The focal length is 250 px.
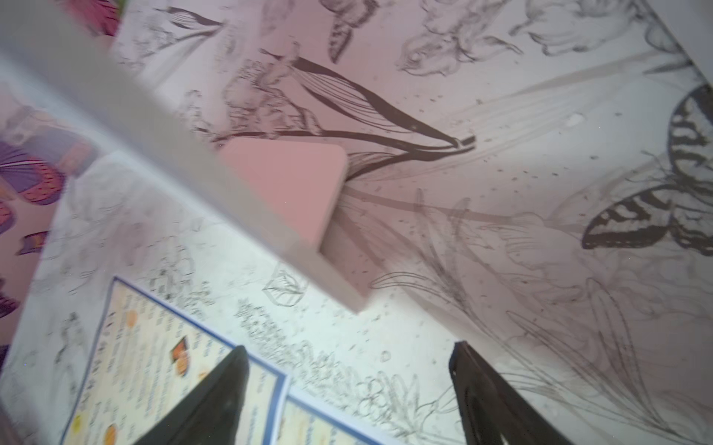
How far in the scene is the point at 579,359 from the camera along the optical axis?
0.411 ft

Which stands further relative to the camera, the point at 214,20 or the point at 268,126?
the point at 214,20

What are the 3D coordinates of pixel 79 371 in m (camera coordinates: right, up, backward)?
(-0.344, -0.181, -0.318)

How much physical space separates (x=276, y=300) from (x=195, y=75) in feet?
1.002

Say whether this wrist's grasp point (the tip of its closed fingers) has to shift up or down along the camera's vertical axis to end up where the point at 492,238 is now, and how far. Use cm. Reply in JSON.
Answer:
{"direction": "up", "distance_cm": 3.9}

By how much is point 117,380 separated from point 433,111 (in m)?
0.416

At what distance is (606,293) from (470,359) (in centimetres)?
9.9

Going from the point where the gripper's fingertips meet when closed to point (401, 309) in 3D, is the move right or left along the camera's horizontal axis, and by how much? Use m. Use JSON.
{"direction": "right", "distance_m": 0.033}

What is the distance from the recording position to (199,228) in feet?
0.889

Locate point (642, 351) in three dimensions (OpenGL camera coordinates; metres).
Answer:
(0.137, -0.058, -0.117)

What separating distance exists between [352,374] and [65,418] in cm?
40.0

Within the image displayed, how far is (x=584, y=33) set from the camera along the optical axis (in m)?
0.152

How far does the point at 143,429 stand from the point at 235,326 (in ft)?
0.484

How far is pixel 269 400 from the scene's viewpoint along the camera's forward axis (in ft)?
0.637

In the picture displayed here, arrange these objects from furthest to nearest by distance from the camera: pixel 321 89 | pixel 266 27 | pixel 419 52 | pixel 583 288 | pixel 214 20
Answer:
pixel 214 20, pixel 266 27, pixel 321 89, pixel 419 52, pixel 583 288

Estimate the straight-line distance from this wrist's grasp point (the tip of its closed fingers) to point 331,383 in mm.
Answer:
101

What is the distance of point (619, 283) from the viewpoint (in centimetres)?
12.5

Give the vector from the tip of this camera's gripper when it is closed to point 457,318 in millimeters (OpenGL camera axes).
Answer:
(64, -6, -56)

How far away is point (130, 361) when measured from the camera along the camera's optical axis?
0.278 meters

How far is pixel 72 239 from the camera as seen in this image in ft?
1.314

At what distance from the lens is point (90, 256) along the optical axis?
0.365 metres

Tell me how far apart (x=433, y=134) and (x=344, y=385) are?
0.577ft

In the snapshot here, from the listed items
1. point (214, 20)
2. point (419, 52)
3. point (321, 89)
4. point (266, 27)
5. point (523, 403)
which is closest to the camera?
point (523, 403)

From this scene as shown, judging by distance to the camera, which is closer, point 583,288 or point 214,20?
point 583,288

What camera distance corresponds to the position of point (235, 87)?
0.291 metres

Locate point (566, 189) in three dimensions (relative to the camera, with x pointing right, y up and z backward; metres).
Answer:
(0.122, 0.015, -0.141)

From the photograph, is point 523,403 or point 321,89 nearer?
point 523,403
